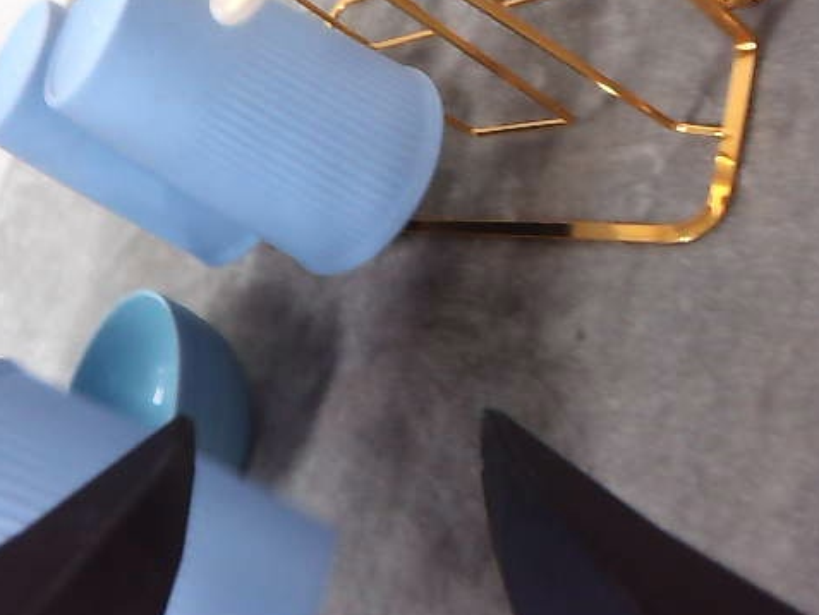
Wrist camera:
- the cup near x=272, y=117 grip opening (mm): 65
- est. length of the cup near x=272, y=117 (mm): 123
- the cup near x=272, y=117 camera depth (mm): 226
